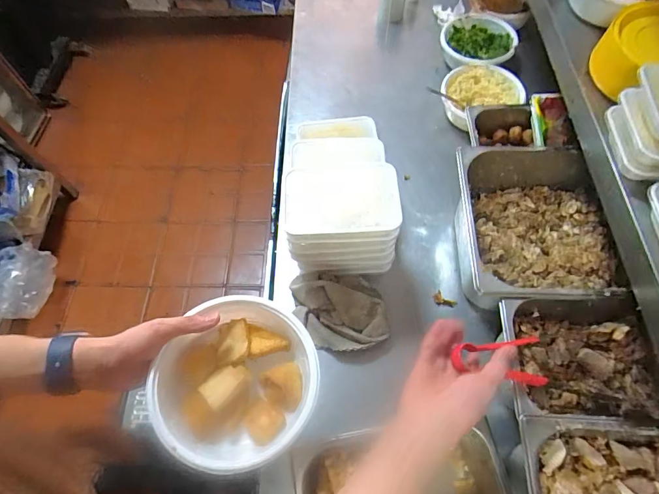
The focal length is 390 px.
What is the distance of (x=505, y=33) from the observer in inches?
37.09

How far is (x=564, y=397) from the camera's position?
53.1cm

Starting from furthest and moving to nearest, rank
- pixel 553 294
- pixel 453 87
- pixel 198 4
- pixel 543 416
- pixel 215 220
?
1. pixel 198 4
2. pixel 215 220
3. pixel 453 87
4. pixel 553 294
5. pixel 543 416

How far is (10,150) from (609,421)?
1966 mm

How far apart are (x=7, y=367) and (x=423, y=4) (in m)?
1.208

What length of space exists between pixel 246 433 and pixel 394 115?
0.734 metres

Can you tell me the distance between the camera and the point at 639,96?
48.2 cm

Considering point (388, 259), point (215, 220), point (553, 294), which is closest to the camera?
point (553, 294)

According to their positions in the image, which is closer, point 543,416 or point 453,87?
point 543,416

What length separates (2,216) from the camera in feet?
4.489

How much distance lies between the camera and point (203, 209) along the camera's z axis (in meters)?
1.769

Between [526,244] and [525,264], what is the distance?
4.7cm

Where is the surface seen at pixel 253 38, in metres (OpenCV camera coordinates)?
(-0.456, -1.250, 2.347)

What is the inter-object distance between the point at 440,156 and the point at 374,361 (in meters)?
0.485

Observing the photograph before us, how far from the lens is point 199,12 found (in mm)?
2231

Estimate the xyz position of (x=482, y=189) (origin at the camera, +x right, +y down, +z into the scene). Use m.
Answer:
(0.284, -0.107, 0.728)

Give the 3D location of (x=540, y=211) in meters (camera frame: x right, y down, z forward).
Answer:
(0.389, -0.066, 0.721)

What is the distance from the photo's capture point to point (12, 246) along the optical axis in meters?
1.412

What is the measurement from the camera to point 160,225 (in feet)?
5.662

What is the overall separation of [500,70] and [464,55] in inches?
4.18

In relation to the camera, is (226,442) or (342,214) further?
(342,214)

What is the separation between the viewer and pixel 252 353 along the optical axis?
1.459ft

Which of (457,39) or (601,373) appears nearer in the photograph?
(601,373)
